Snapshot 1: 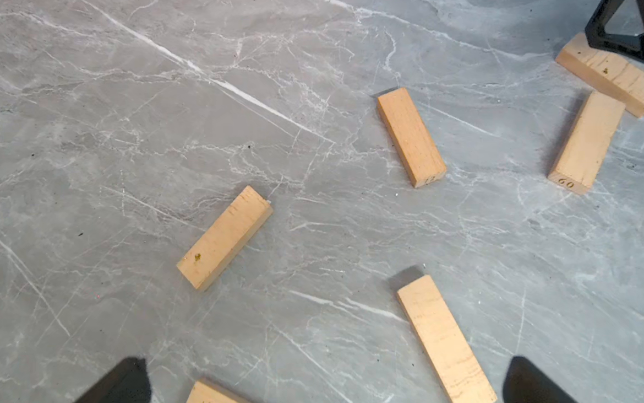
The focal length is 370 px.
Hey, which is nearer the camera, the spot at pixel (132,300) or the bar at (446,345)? The bar at (446,345).
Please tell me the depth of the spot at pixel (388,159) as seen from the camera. About 11.6 inches.
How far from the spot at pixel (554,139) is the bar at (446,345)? About 6.7 inches.
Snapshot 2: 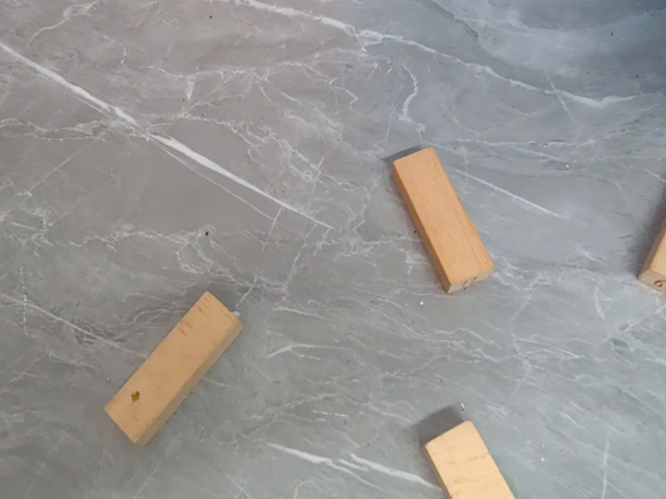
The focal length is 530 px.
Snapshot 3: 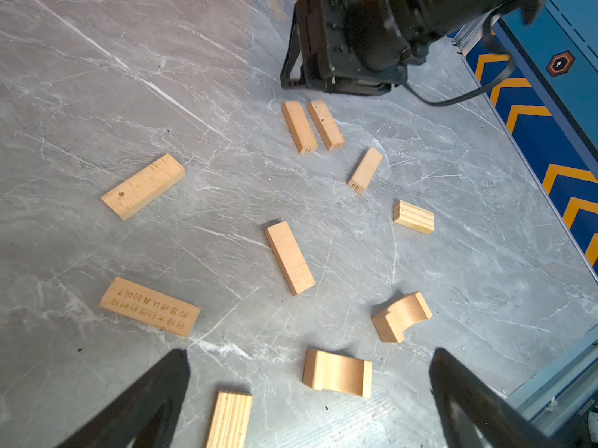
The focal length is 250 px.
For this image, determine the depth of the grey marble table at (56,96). About 11.0 inches.
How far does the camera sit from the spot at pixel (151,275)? About 9.7 inches.
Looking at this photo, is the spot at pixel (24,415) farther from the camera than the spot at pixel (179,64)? No.
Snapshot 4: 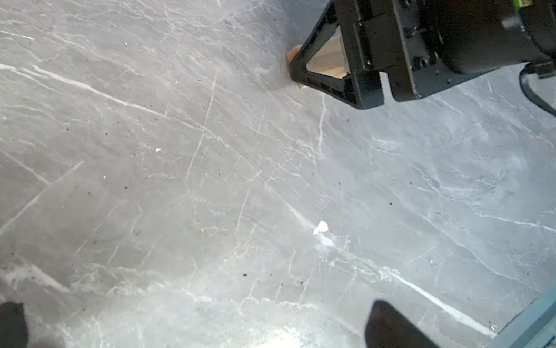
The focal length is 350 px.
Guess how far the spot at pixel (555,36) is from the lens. About 7.0 inches.
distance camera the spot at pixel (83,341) About 6.9 inches.
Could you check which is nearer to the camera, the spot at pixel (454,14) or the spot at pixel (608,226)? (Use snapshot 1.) The spot at pixel (608,226).
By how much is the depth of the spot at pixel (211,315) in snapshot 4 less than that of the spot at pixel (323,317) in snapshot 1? 1.9 inches.
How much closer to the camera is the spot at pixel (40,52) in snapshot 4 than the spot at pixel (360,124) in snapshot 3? 9.0 inches.
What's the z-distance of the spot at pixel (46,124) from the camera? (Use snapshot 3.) About 10.5 inches.
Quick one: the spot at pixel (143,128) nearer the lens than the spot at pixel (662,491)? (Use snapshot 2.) No.
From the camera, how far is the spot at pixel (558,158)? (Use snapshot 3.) About 21.5 inches.
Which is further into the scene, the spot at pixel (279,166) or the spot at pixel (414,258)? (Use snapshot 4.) The spot at pixel (414,258).
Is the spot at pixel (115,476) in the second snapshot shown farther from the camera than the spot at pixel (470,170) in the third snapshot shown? No.
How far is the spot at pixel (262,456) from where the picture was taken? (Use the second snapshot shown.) About 10.4 inches.
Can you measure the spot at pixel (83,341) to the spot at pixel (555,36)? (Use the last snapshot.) About 10.1 inches.
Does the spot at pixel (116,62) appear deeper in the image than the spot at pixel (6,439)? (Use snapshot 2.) Yes.
